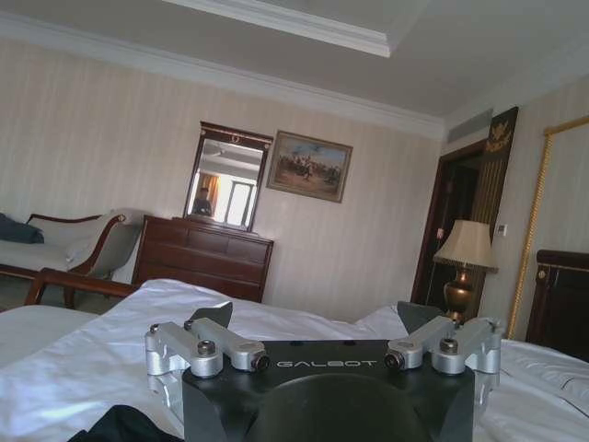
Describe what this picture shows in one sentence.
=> A robot gripper is held over a bed with white bedding in a room with a wooden dresser, a mirror, a framed painting, a lamp and an upholstered couch.
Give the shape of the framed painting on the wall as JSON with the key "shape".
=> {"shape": "rectangle"}
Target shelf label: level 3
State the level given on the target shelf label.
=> The target shelf label gives level 3.
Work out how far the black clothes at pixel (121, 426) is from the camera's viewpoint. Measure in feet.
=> 1.5
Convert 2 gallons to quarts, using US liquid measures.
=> 8 quarts
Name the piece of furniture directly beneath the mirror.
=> A wooden dresser
